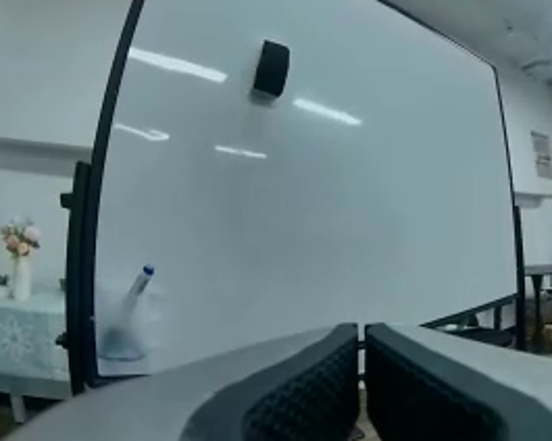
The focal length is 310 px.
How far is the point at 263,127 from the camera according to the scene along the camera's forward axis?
57.5 centimetres

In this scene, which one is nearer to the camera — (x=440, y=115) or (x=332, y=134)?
(x=332, y=134)

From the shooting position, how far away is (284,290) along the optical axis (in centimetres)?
58.2

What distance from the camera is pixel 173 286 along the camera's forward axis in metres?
0.51

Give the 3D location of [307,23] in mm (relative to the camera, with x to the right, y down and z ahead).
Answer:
(53, -438, 621)

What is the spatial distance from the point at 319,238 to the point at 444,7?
9.731 feet

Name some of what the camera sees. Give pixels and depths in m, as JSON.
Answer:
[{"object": "large whiteboard", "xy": [309, 202], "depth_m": 0.609}]

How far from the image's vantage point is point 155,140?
0.50 m

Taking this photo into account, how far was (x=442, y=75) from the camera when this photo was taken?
0.79m

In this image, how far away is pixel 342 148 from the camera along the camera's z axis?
0.65 metres

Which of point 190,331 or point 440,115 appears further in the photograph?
point 440,115

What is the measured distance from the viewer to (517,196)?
2.66m

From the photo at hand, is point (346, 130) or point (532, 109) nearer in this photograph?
point (346, 130)

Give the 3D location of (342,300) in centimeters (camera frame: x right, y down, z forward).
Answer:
(13.0, 16.5, 62.8)

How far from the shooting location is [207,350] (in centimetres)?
52.4

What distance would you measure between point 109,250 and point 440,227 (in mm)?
728

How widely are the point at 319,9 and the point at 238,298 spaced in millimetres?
652

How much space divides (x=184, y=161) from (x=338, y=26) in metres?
0.49
